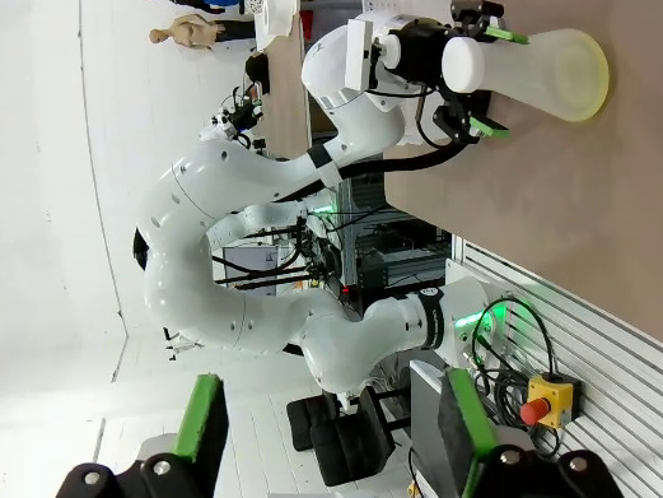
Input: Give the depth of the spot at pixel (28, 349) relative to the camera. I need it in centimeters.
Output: 355 centimetres
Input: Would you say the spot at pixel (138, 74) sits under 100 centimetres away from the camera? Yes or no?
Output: no
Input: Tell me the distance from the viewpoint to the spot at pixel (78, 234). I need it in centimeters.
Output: 347 centimetres
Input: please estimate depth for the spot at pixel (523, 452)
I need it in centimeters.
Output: 9 centimetres
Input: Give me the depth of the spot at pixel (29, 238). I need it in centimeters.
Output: 334 centimetres
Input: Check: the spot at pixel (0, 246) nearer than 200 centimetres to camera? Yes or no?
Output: no
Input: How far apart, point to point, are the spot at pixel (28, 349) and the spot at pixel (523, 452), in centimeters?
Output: 455 centimetres
